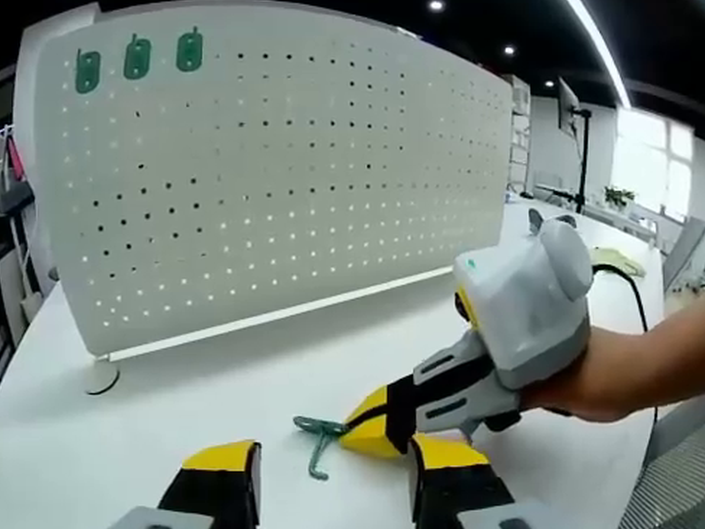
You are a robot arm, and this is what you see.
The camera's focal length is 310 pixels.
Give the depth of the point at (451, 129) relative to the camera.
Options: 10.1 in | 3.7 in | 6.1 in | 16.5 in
16.5 in
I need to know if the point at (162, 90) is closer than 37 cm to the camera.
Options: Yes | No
Yes
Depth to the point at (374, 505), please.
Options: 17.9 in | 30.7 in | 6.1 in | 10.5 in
6.1 in
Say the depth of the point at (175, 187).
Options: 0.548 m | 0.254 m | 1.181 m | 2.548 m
0.254 m
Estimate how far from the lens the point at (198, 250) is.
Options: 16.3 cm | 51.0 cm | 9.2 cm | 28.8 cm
28.8 cm
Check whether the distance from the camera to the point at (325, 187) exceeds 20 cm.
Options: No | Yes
Yes
